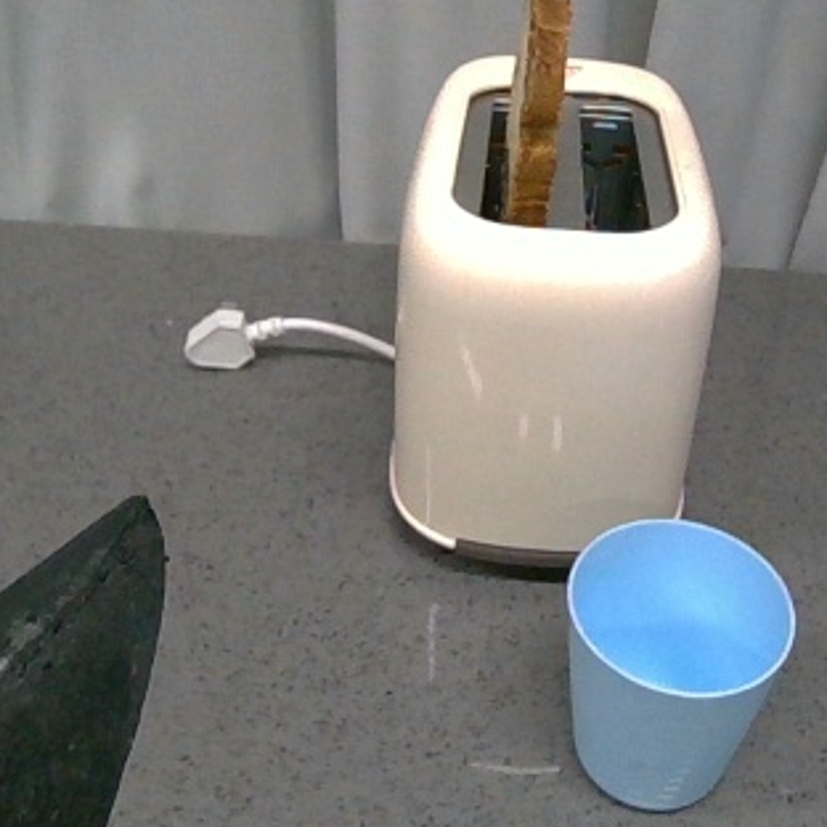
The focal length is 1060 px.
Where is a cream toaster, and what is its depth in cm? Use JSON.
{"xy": [555, 332], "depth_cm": 40.2}
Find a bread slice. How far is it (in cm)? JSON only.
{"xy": [542, 102], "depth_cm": 38.8}
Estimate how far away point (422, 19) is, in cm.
64.5
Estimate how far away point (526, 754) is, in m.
0.403
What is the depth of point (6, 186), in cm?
73.5
